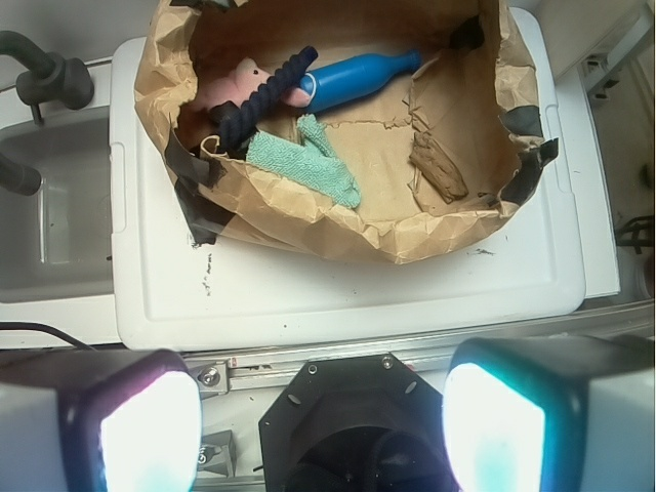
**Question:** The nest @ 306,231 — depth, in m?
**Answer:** 0.194 m

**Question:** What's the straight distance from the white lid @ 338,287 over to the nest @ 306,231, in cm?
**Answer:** 11.7 cm

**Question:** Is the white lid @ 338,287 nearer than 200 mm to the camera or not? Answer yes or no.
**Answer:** no

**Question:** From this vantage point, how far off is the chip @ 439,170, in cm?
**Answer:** 28.4 cm

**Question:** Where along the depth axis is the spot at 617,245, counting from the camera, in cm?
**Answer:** 30.0 cm

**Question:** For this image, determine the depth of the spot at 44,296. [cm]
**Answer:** 32.2 cm

